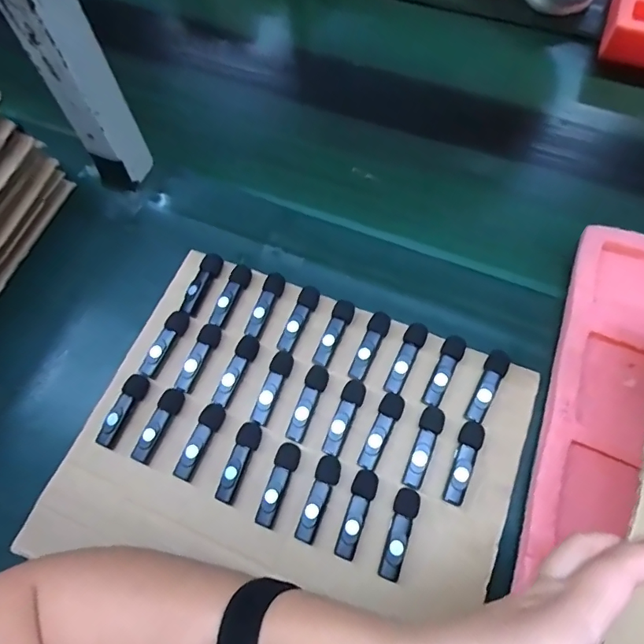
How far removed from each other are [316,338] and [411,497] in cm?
15.4

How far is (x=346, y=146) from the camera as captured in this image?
1.842 feet

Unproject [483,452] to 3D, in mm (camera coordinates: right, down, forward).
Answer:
(133, 107, 391)

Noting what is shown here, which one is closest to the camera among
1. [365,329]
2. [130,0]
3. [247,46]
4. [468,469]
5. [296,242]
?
[468,469]

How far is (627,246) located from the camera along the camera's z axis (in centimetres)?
43.5

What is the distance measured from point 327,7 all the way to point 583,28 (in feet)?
1.237

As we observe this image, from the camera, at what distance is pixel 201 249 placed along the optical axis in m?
0.475

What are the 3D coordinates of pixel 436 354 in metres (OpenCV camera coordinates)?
(0.100, 0.029, 0.417)

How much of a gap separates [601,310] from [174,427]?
383 mm

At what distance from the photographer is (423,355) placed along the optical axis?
41.8cm

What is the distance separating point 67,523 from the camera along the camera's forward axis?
0.380m

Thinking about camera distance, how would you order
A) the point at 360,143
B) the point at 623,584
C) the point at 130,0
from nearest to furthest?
the point at 623,584
the point at 360,143
the point at 130,0

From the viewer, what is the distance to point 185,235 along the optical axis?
0.473 meters

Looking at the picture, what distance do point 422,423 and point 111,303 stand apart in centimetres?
32.4

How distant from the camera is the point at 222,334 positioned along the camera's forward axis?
1.440 feet

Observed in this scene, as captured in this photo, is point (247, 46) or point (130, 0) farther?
point (247, 46)

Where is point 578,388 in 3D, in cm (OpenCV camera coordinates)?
(21.2, 5.5, 39.4)

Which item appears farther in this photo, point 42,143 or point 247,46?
point 247,46

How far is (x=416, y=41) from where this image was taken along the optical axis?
0.867 metres

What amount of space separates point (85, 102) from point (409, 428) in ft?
1.314

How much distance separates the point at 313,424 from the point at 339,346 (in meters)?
0.072

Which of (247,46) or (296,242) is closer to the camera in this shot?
(296,242)

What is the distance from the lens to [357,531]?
360mm
